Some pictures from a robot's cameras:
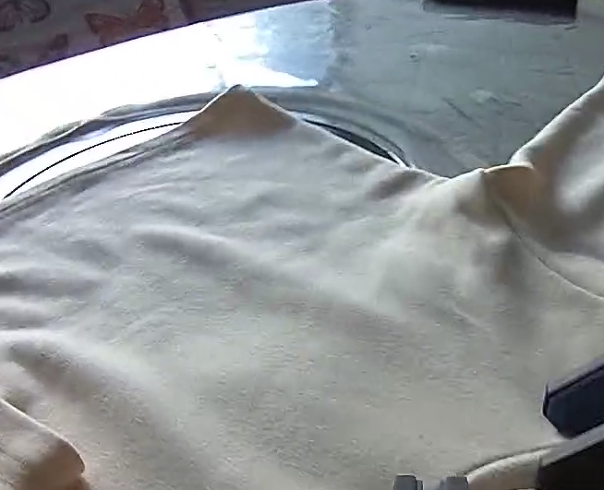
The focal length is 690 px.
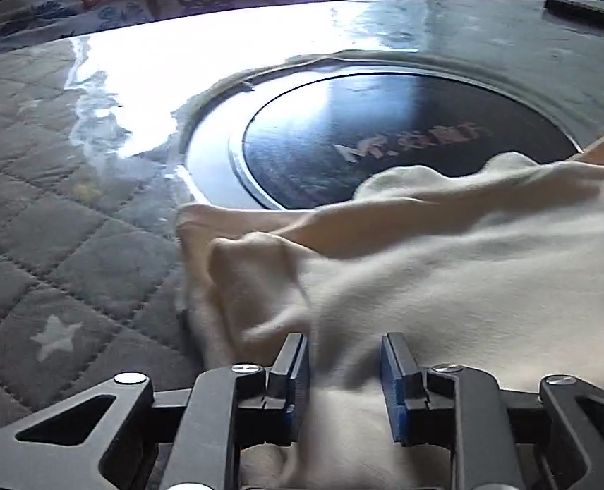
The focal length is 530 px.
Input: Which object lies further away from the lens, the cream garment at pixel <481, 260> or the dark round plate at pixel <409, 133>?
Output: dark round plate
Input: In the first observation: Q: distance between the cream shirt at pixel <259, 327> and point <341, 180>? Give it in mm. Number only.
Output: 120
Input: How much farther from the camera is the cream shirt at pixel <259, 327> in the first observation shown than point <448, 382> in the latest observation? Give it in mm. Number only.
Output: 138
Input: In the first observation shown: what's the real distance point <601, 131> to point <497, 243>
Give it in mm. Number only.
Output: 163
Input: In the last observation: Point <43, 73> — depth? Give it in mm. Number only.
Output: 439
